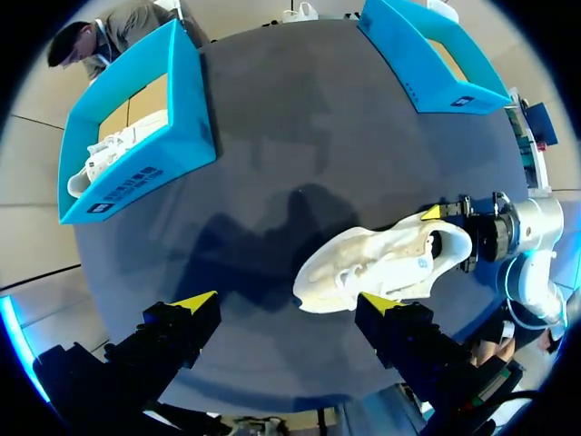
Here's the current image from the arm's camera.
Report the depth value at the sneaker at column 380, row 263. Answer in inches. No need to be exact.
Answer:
Approximately 8 inches.
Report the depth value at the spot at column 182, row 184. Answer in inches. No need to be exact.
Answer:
Approximately 12 inches.
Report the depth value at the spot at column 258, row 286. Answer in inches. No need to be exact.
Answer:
Approximately 12 inches.
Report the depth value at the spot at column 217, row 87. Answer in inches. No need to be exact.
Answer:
Approximately 11 inches.
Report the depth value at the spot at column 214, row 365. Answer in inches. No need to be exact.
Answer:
Approximately 13 inches.
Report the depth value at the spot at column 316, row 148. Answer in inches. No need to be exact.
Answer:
Approximately 12 inches.
